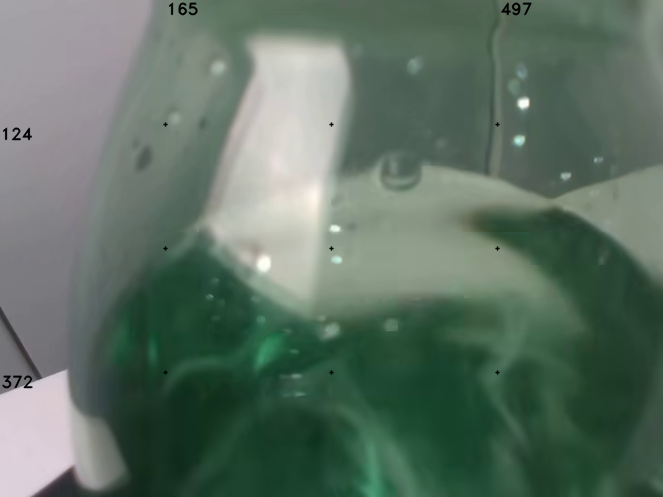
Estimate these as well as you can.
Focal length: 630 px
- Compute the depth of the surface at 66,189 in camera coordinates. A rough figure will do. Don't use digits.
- Three hundred ninety-five millimetres
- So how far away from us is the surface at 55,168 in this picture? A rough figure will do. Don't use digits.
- Three hundred eighty-eight millimetres
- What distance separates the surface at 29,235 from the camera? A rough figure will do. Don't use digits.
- Four hundred one millimetres
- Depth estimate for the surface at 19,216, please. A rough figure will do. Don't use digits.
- Three hundred ninety-four millimetres
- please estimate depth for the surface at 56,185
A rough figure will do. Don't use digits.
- Three hundred ninety-two millimetres
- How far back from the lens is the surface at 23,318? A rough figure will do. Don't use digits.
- Four hundred eighteen millimetres
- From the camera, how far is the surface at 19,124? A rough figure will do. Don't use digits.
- Three hundred sixty-nine millimetres
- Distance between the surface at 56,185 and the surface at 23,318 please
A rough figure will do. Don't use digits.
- Ninety-five millimetres
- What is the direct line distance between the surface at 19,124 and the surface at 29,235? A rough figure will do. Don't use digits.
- Seventy-two millimetres
